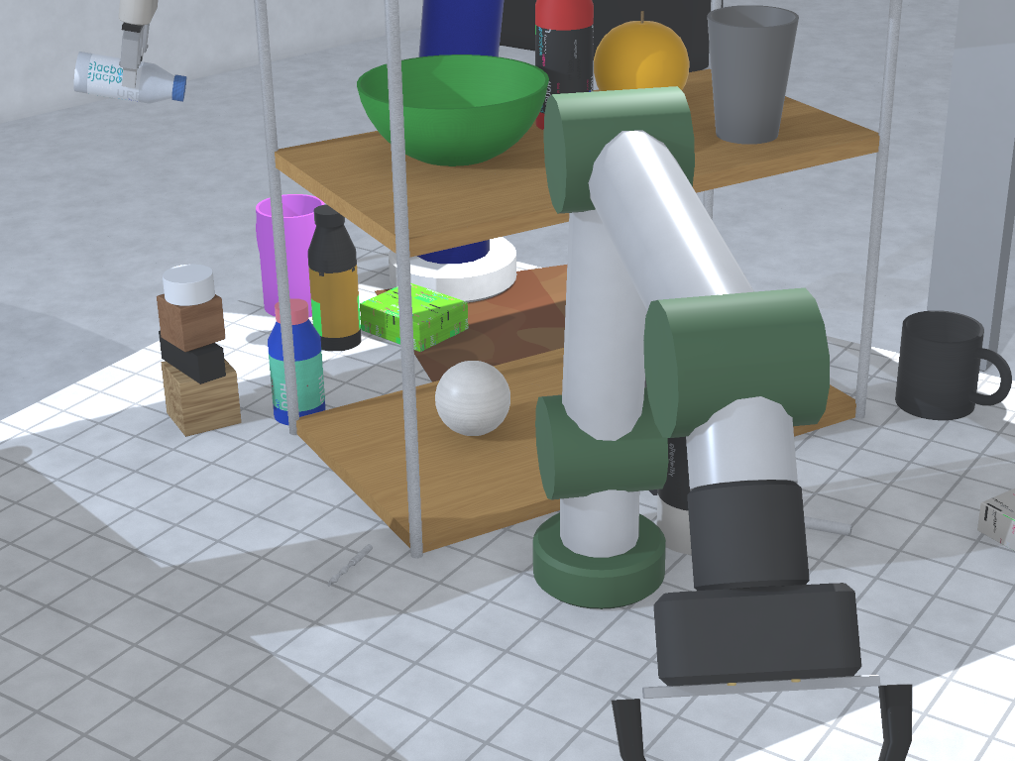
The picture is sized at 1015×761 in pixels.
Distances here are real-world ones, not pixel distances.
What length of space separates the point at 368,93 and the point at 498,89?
0.381ft

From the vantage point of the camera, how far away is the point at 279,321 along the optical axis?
59.39 inches

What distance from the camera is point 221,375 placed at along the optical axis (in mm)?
1510

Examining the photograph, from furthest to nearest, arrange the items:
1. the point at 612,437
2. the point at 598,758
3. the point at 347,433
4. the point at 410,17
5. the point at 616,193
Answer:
the point at 410,17 > the point at 347,433 > the point at 612,437 > the point at 598,758 > the point at 616,193

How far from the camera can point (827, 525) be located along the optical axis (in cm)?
135.6

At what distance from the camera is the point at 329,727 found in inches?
45.05

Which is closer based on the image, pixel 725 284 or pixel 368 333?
pixel 725 284

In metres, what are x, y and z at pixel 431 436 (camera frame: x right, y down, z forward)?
(-0.067, 0.050, 1.487)

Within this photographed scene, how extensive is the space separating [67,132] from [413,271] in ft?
9.55

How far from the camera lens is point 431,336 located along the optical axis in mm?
1683

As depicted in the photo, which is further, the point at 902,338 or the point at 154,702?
the point at 902,338

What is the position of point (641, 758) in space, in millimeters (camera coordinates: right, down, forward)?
(72, 202, 894)

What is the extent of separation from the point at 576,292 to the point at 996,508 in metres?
0.42

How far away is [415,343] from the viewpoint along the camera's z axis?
167.6 centimetres

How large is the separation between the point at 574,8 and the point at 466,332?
0.43 metres

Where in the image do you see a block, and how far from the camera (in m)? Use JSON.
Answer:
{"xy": [195, 361], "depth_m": 1.493}

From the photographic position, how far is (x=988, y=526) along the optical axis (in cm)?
134.7

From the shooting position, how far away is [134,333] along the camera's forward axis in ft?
10.76
